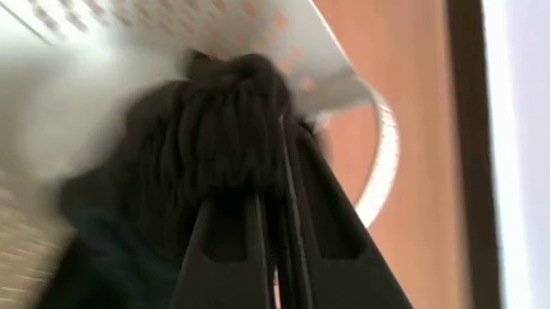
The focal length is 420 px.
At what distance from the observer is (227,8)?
0.477 metres

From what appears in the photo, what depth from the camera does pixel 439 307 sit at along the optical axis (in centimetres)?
72.7

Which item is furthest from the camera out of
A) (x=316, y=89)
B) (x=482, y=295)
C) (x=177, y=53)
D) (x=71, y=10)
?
(x=482, y=295)

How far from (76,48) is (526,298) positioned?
741mm

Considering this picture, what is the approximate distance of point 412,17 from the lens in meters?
0.787

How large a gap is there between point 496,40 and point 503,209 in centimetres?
26.8

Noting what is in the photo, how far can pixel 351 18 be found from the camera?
0.763m

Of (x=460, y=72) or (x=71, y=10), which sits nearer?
(x=71, y=10)

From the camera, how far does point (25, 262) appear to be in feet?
1.280

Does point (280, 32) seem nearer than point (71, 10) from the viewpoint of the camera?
Yes

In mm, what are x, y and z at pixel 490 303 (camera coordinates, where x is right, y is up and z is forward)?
(342, -237, 704)

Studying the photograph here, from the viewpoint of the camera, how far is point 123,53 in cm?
60.6

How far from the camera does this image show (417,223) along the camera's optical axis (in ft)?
2.414

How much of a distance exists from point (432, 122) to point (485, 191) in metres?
0.143

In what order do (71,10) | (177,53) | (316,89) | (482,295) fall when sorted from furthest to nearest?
(482,295)
(177,53)
(71,10)
(316,89)

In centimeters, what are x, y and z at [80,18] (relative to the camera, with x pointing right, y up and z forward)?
(-25.9, 18.1, 53.4)

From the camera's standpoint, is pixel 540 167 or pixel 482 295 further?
pixel 482 295

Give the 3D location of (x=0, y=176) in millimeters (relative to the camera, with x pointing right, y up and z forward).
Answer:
(-336, -27, 484)

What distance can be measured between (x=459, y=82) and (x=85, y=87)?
2.067ft

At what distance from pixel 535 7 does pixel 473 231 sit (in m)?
0.360

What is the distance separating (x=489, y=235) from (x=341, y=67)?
19.55 inches

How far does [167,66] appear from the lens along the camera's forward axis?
2.043ft

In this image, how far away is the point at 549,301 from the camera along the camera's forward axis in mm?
605
